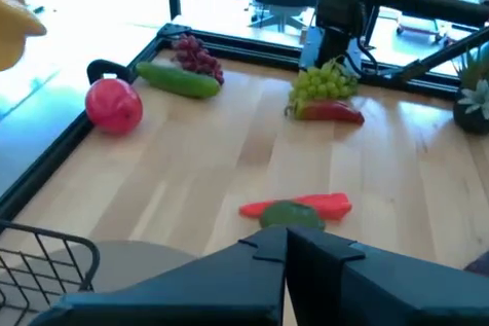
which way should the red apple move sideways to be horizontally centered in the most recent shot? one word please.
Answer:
right
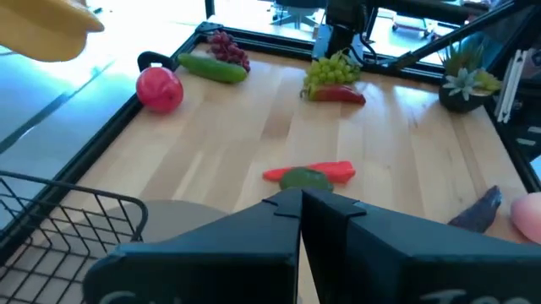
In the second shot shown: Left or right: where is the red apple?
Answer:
left
